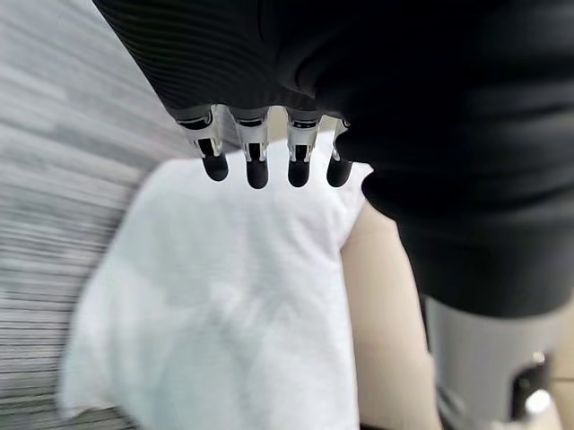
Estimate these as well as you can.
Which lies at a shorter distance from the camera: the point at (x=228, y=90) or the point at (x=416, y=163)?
The point at (x=416, y=163).
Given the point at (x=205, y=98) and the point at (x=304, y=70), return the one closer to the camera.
The point at (x=304, y=70).
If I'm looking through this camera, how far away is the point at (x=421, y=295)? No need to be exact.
7 cm.
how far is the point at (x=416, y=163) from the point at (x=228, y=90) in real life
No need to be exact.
6 cm.
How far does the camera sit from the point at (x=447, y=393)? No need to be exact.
8 cm.
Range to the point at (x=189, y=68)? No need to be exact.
8 cm.
